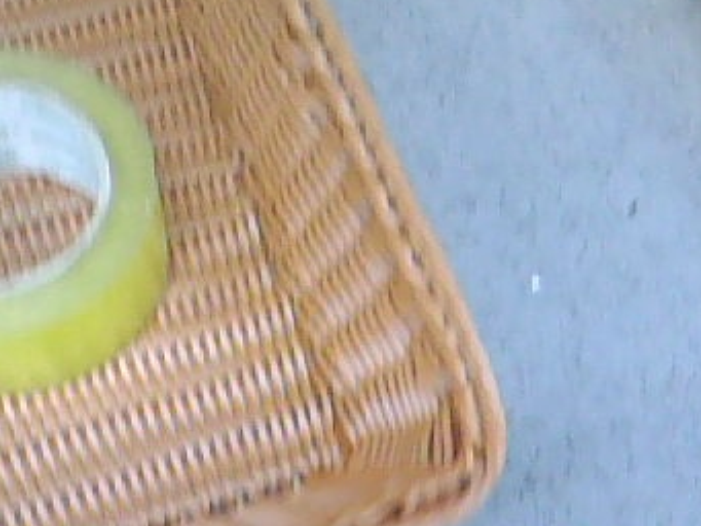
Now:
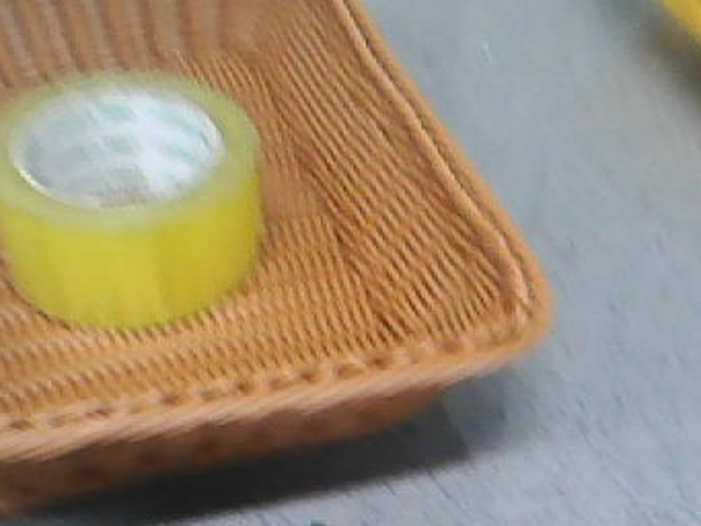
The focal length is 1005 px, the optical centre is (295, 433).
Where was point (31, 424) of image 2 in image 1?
out of view
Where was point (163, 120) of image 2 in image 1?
[36, 109]
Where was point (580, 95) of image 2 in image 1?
out of view
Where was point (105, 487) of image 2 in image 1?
out of view
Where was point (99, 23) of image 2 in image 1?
out of view
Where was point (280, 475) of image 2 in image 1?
out of view
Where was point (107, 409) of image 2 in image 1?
out of view
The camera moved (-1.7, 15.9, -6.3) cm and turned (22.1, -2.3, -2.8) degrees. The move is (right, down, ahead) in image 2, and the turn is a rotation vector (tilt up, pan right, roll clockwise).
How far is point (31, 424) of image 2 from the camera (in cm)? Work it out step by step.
Same point in image 1: out of view, so can't triangulate
Depth: about 29.8 cm
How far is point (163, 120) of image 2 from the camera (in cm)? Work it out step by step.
Same point in image 1: (36, 109)
Lens distortion: small
Without the rotation = (36, 109) rotated by (-22.1, 2.3, 2.8) degrees = (96, 498)
Parallax in y = 498 - 120 = 378 px
Pixels from centre = 498 - 433 = 65 px
Depth = (focal length * move down - pixels from centre * move ahead) / parallax = (1005 * 15.9 - 65 * (-6.3)) / 378 = (15979.5 - (-409.5)) / 378 = 16389 / 378 = 43.4 cm
